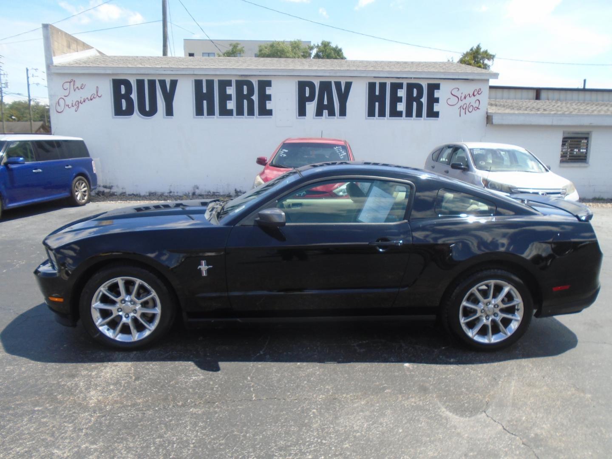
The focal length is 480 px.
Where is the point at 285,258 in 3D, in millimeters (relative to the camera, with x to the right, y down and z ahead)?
(-158, 220, 3650)

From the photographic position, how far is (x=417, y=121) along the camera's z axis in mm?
13688

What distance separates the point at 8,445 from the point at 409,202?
312 centimetres

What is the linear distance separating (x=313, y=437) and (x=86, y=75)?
42.1ft

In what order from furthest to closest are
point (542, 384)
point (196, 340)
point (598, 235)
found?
point (598, 235)
point (196, 340)
point (542, 384)

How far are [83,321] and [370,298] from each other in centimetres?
226

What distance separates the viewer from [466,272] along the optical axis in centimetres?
379

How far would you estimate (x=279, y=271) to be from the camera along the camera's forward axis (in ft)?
12.0

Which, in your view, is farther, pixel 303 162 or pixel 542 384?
pixel 303 162

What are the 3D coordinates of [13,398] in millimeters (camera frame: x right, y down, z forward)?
(-1925, 1110, 3135)

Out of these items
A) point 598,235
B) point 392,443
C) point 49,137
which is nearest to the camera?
point 392,443

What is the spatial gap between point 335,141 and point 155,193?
618cm

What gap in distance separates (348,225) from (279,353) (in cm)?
116

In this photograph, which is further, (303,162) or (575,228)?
(303,162)

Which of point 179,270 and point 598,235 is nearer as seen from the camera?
point 179,270

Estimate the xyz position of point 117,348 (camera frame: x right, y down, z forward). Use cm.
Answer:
(-149, 95, 378)

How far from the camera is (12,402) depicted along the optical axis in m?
3.09

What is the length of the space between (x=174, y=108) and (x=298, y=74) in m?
3.55

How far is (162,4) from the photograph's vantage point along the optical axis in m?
19.9

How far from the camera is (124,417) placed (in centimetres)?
296

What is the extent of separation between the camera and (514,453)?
267 centimetres

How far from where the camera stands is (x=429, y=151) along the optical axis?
1389 centimetres

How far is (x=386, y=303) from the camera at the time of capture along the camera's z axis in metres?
3.79
